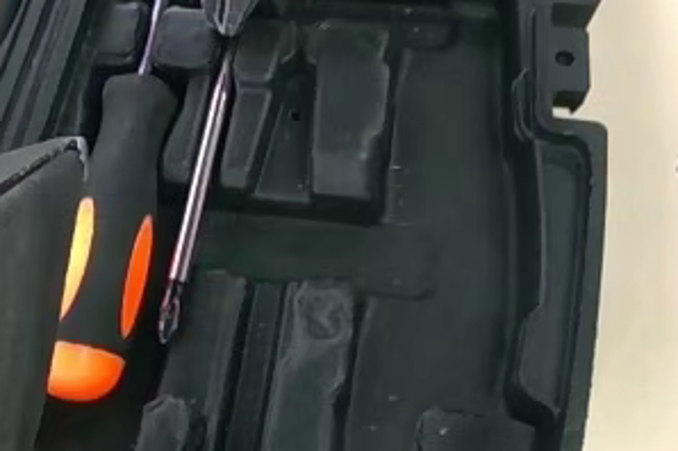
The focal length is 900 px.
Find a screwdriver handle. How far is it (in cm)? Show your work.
Location: (112, 251)
Endpoints: (85, 399), (144, 74)
Size in the image = sqrt((144 - 85)**2 + (399 - 74)**2) = 330 px
Real size ~ 8.5 cm
Distance = focal length * real size / size in the image = 900 * 8.5 / 330 = 23.2 cm
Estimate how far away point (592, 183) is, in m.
0.211
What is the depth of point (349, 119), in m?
0.232
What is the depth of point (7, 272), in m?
0.079
